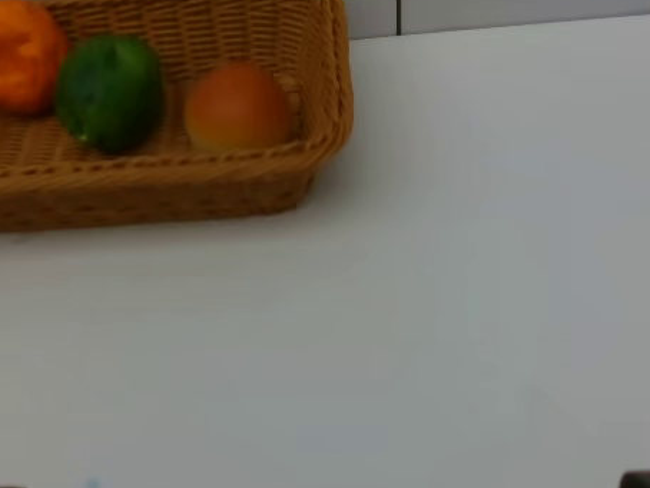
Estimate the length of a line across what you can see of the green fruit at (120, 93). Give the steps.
True size ≈ 6.7 cm
Opposite edges: (56, 93), (162, 93)
Size in pixels = 162 − 56 = 106 px
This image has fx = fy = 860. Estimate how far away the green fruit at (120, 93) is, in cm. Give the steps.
Depth = focal length × true size / size in pixels = 860 × 6.7 / 106 = 54.4 cm
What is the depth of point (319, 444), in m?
0.426
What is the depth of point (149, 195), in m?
0.502
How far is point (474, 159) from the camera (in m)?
0.548
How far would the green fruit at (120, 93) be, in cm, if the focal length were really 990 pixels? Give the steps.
Depth = focal length × true size / size in pixels = 990 × 6.7 / 106 = 62.6 cm
